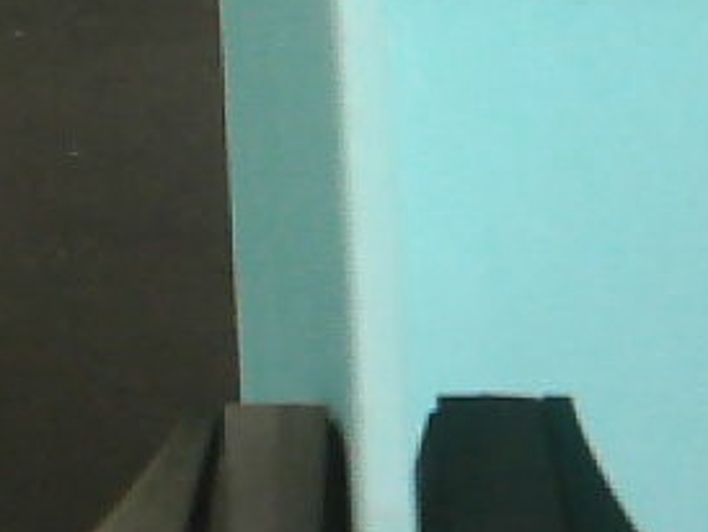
In camera coordinates, the spot at pixel (112, 161) has a depth of 0.696 m.
Out of the spot at pixel (148, 504) and the spot at pixel (618, 370), closest to the camera is the spot at pixel (148, 504).
Comparing the spot at pixel (492, 158) and the spot at pixel (267, 290), the more distant object is the spot at pixel (492, 158).
Seen from the camera, the spot at pixel (538, 329) lies at a depth of 0.216 m.
From the viewpoint of this photo, the spot at pixel (27, 40) is 0.715 m away.
